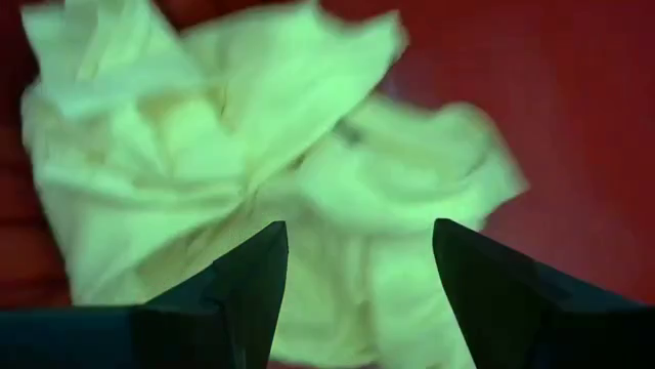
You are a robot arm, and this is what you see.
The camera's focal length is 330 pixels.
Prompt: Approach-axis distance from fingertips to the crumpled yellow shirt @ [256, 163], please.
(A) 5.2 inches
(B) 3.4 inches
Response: (A) 5.2 inches

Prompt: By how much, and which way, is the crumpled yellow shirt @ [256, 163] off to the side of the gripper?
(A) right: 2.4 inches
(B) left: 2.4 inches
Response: (B) left: 2.4 inches

